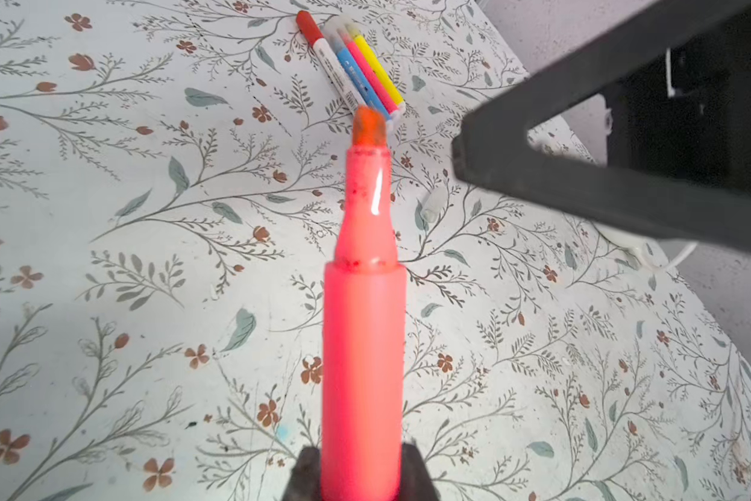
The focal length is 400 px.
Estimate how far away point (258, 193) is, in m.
0.300
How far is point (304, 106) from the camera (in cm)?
37.0
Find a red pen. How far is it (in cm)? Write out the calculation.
Location: (366, 279)
Edges: (323, 353), (402, 356)
Size in pixels = sqrt((402 - 323)^2 + (356 - 353)^2) = 79 px
Real size ≈ 1.4 cm
Depth = focal length * real size / size in pixels = 400 * 1.4 / 79 = 7.1 cm
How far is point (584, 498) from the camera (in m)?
0.299
